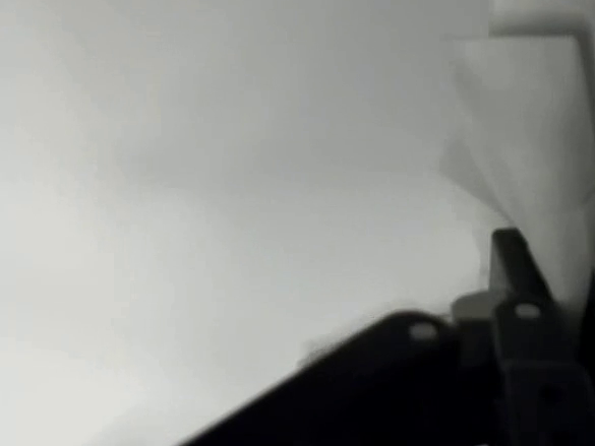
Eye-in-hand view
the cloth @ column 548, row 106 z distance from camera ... 14.7 centimeters
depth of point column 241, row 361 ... 21.8 centimeters
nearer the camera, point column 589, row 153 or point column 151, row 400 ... point column 589, row 153
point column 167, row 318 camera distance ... 22.7 centimeters
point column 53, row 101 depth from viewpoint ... 24.3 centimeters
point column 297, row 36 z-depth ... 21.2 centimeters
